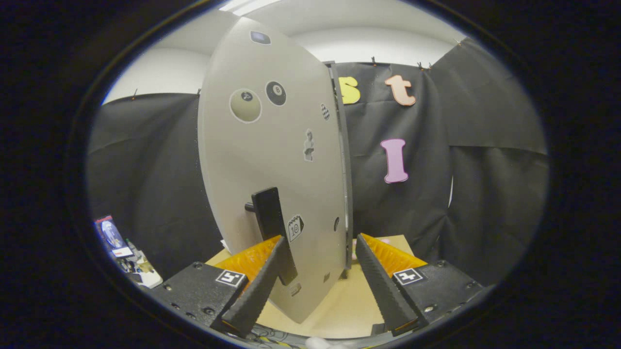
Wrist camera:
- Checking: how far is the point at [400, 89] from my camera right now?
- Depth: 76.4 centimetres.
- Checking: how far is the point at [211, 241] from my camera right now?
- Depth: 101.5 centimetres.
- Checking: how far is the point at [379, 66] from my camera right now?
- Depth: 76.5 centimetres.
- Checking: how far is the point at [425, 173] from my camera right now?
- Depth: 82.4 centimetres.
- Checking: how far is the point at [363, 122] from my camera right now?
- Depth: 88.9 centimetres.
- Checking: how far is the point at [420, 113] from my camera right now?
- Depth: 75.9 centimetres.
